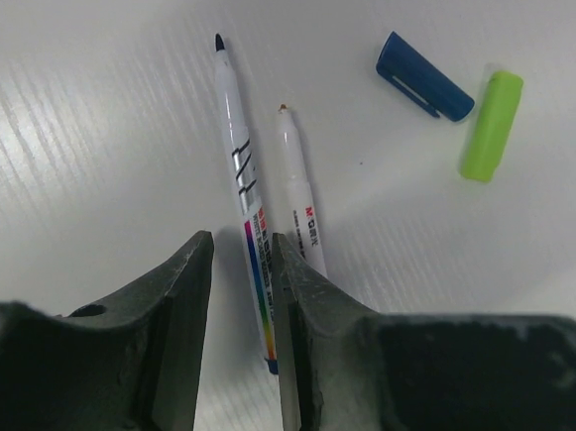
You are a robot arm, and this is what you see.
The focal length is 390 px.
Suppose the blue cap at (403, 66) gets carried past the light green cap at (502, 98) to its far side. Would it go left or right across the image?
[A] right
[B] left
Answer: A
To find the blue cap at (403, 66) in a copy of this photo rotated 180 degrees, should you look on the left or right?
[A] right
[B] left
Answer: B
